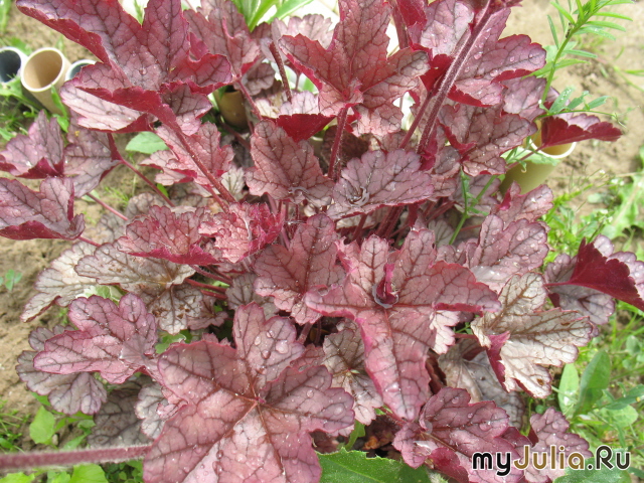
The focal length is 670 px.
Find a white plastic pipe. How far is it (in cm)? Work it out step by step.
Position in the image: (44, 74)
Edge pixels: (42, 105), (48, 47)
Size in pixels = √((48 - 42)² + (105 - 47)²) = 58 px
True size ≈ 5.2 cm
Distance = focal length × true size / size in pixels = 670 × 5.2 / 58 = 60.1 cm
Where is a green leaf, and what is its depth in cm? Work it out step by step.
Position in the image: (594, 381)
Edge pixels: (581, 414), (605, 352)
Size in pixels = √((605 - 581)² + (414 - 352)²) = 66 px
True size ≈ 4.7 cm
Distance = focal length × true size / size in pixels = 670 × 4.7 / 66 = 47.7 cm
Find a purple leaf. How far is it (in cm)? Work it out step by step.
Position in the image: (401, 311)
Edge pixels: (408, 420), (410, 232)
Size in pixels = √((410 - 408)² + (420 - 232)²) = 188 px
True size ≈ 9.6 cm
Distance = focal length × true size / size in pixels = 670 × 9.6 / 188 = 34.2 cm
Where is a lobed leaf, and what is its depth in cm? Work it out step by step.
Position in the image: (103, 340)
Edge pixels: (34, 359), (156, 326)
Size in pixels = √((156 - 34)² + (359 - 326)²) = 126 px
True size ≈ 7.3 cm
Distance = focal length × true size / size in pixels = 670 × 7.3 / 126 = 38.8 cm
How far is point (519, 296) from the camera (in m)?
0.398
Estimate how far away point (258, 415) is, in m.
0.351
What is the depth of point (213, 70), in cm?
37.6
